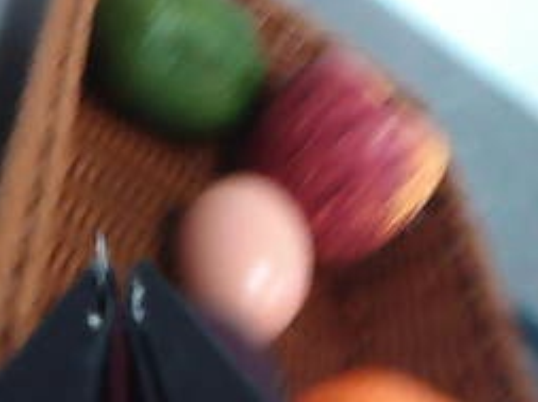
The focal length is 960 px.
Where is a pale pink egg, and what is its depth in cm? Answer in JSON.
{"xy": [247, 258], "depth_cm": 29.7}
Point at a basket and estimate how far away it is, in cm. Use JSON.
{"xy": [39, 194], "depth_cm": 22.0}
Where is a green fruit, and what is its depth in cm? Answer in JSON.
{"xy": [179, 49], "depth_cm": 35.1}
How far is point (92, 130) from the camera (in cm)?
34.0
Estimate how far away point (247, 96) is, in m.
0.37
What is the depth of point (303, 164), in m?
0.36
